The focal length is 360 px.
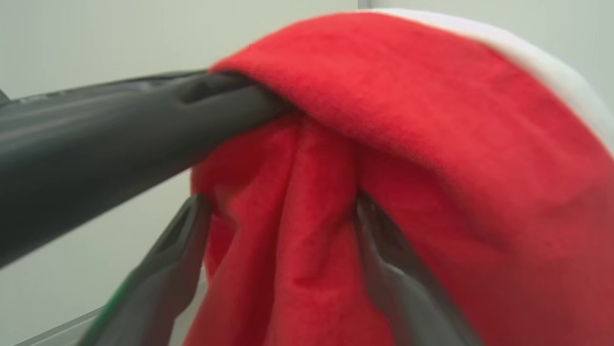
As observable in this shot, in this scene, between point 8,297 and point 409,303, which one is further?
point 8,297

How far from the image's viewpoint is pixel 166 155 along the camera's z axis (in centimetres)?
7.1

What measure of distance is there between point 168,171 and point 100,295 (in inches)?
27.63

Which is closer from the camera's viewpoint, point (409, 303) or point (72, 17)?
point (409, 303)

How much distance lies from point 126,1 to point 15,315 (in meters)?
0.541

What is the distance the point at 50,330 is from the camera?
1.972ft

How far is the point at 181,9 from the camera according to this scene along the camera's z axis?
586mm

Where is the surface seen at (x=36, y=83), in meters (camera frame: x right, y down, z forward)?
(-0.391, -0.129, 0.513)

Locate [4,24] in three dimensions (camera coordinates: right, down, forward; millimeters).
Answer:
(-408, -201, 477)

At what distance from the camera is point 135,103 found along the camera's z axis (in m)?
0.069

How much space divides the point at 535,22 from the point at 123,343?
2.189ft

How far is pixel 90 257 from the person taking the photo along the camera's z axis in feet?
2.013

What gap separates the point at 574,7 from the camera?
50.5 centimetres

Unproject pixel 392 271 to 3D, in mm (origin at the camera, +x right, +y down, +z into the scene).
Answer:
(20, 23, 85)

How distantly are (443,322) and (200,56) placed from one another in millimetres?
633

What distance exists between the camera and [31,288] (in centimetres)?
57.0

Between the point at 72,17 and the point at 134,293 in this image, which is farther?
the point at 72,17

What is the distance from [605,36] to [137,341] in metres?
0.630

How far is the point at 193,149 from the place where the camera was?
0.075 metres

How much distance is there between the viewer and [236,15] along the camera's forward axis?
2.073ft

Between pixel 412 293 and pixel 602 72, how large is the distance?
0.584 metres
